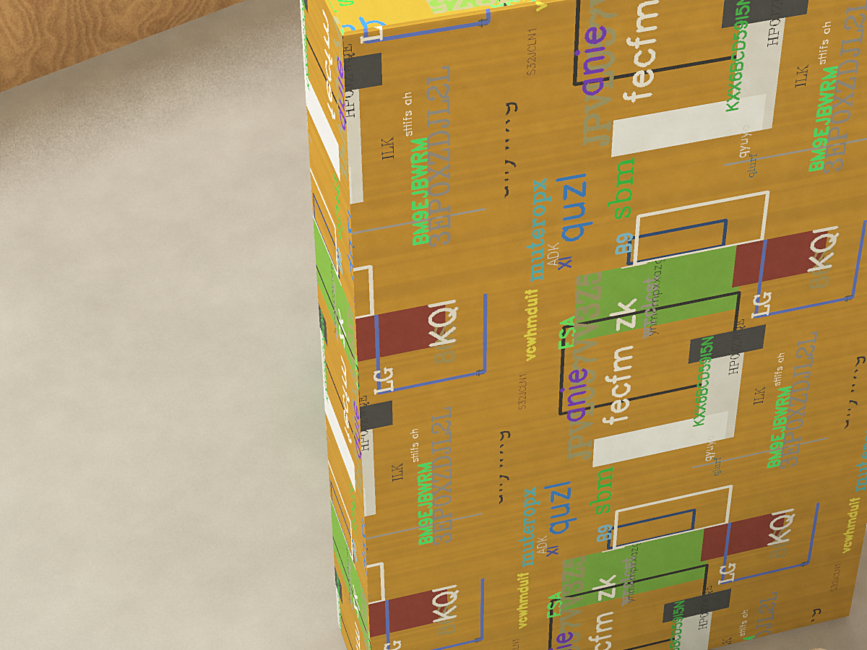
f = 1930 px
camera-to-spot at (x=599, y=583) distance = 72.5 centimetres
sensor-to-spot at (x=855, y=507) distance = 74.0 centimetres
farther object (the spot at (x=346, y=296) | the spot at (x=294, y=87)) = the spot at (x=294, y=87)
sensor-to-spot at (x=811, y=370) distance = 68.5 centimetres
